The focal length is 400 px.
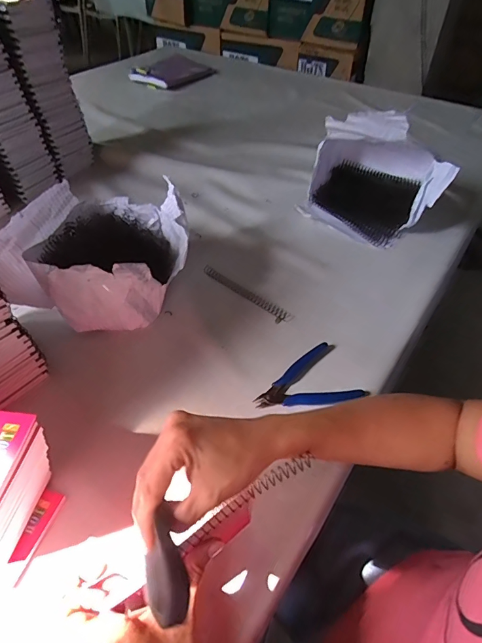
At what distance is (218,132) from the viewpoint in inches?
36.51

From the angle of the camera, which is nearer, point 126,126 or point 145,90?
point 126,126

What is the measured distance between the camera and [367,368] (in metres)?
0.51

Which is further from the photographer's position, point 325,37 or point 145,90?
point 325,37

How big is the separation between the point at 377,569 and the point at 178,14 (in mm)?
2155

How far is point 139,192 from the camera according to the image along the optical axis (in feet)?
2.57

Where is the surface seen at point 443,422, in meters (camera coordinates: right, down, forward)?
(0.177, 0.088, 0.348)

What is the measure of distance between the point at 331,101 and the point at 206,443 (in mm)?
1081

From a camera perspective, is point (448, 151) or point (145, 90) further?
point (145, 90)

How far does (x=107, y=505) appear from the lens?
1.261ft

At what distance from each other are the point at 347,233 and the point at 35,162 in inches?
22.92

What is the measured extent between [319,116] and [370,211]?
1.417 feet

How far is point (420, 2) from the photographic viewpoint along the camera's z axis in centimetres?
125.6

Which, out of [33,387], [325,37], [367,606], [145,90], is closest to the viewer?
[367,606]

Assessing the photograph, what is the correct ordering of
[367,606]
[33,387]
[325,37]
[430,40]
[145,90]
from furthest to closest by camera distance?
[325,37]
[430,40]
[145,90]
[33,387]
[367,606]

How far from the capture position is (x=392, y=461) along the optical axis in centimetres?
35.1

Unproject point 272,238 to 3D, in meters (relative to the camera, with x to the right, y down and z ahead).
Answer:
(0.053, -0.139, 0.670)

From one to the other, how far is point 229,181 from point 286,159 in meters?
0.15

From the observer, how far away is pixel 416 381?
1.67 metres

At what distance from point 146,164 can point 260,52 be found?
1.30 metres

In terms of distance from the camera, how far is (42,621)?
0.32 m

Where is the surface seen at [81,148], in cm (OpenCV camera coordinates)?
(-32.1, -34.8, 80.2)

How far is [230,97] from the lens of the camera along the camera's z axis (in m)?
1.12
